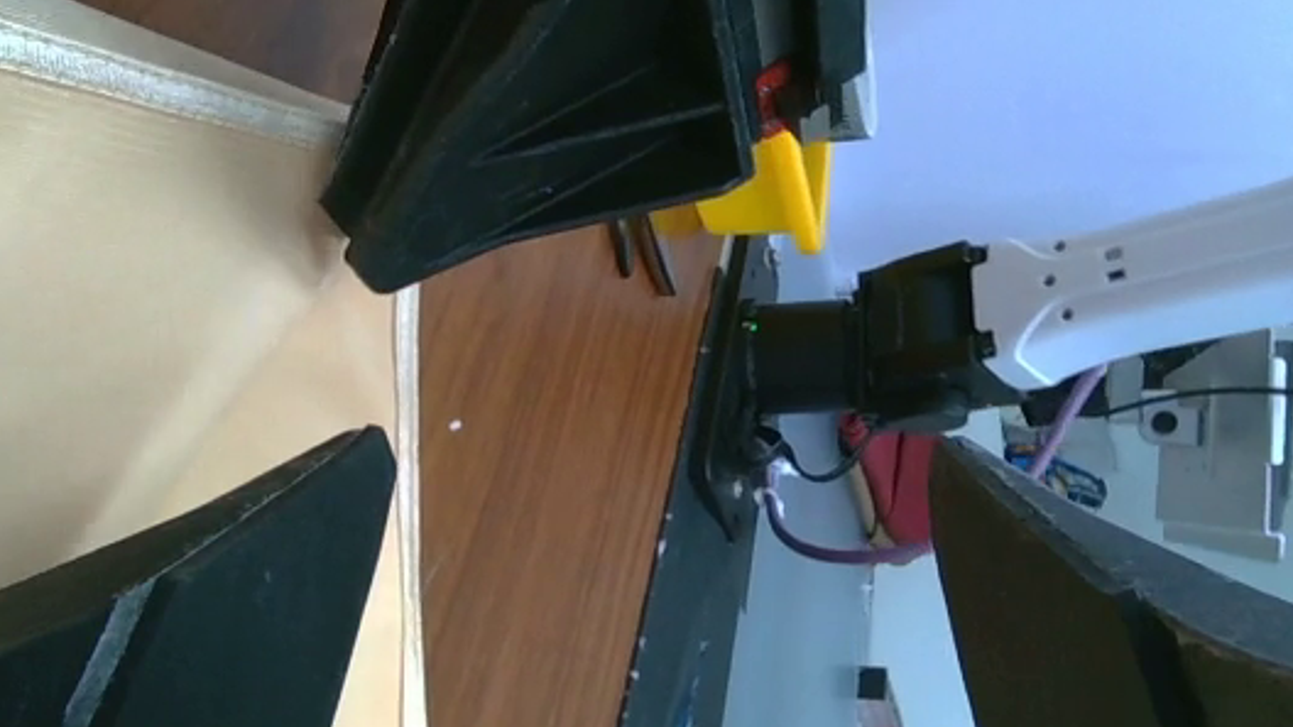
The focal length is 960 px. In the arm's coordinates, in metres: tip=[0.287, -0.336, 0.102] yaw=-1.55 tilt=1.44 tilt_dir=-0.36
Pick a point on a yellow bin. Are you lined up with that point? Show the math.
Yellow bin: pixel (782, 197)
Going straight down, the gripper lands at: (199, 478)
Error right in the picture ≈ 0.282 m
Error up in the picture ≈ 0.173 m
Picture right, in the arm's axes = (cos(yaw), sin(yaw)) = (cos(-1.55), sin(-1.55)) = (0.021, -1.000)
Picture up, in the arm's axes = (-sin(yaw), cos(yaw)) = (1.000, 0.021)
Move = error right · picture right + error up · picture up = 0.282 · (0.021, -1.000) + 0.173 · (1.000, 0.021) = (0.179, -0.278) m
Target = tip + move = (0.287, -0.336) + (0.179, -0.278) = (0.466, -0.614) m
Length of the move = √(0.179² + (-0.278)²) = 0.331 m
Lined up (within 0.02 m)? 0.331 ≥ 0.02, so no
